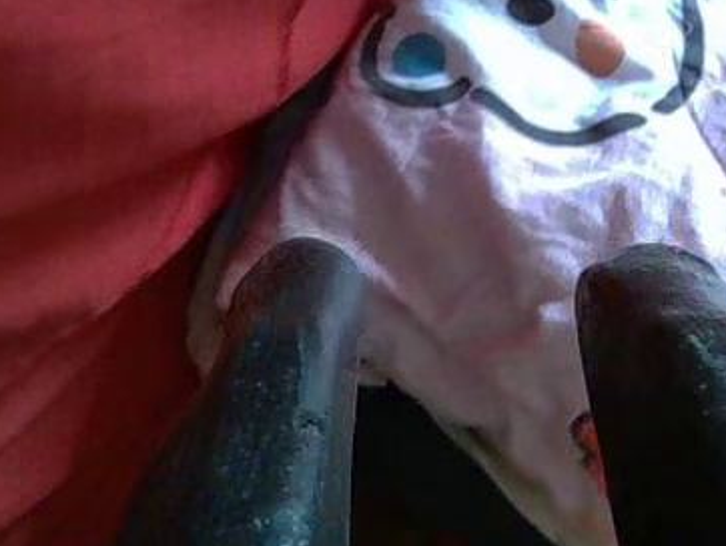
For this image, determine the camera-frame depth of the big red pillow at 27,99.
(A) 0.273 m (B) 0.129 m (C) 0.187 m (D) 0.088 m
C

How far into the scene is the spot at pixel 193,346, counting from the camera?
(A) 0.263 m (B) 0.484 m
B

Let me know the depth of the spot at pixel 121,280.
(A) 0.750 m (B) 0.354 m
B

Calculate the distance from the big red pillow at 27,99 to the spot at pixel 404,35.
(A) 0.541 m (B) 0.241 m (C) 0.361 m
B

